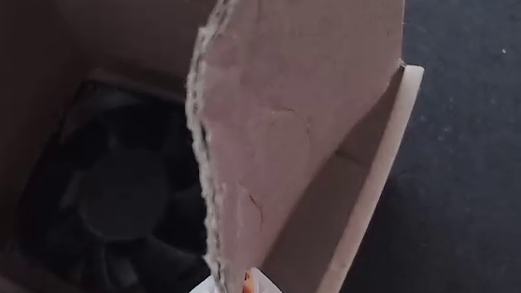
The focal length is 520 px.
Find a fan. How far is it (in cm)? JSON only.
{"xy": [113, 206], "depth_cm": 22.2}
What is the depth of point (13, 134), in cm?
22.5
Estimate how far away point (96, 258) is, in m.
0.22
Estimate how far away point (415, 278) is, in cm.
21.2
